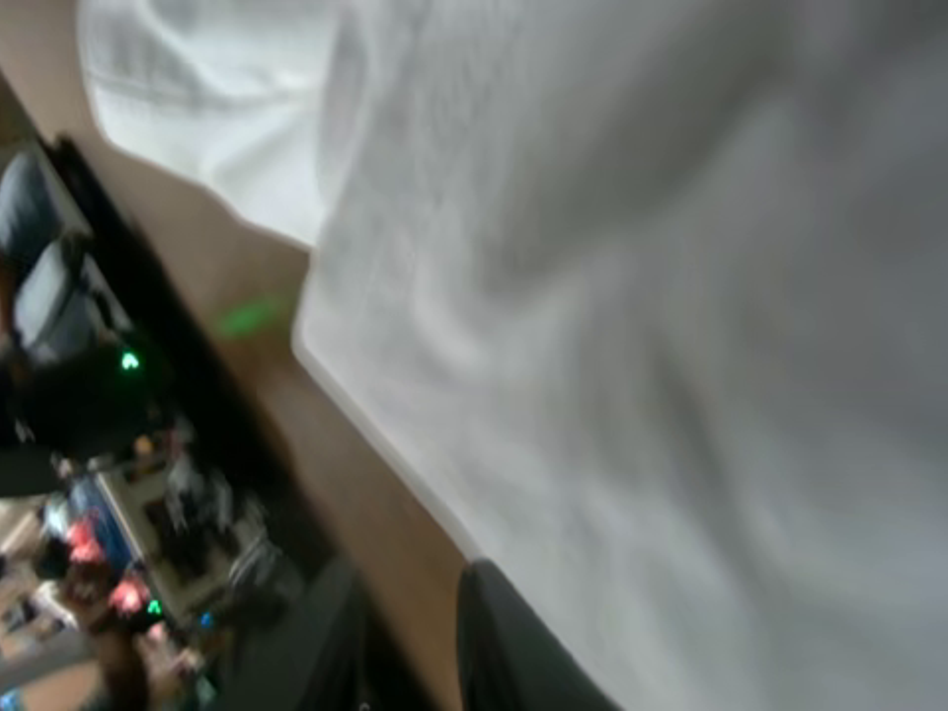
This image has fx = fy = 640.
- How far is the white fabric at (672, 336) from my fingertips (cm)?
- It measures 6.6 cm.
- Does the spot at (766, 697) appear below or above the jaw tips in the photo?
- The spot at (766, 697) appears below the jaw tips in the photo.
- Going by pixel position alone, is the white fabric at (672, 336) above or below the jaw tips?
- The white fabric at (672, 336) appears above the jaw tips in the shot.
